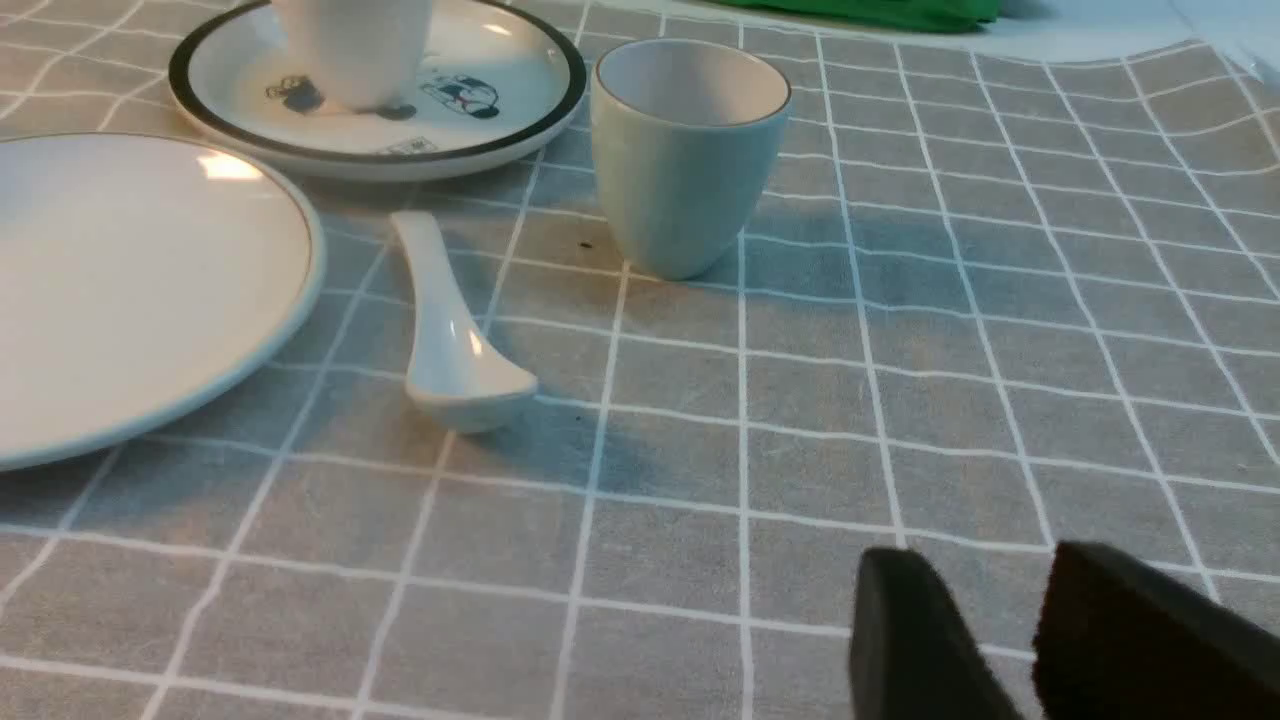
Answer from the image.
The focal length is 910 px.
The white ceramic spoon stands 2.0cm high.
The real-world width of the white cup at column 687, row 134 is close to 6.7cm.
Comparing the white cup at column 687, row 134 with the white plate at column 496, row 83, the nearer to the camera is the white cup.
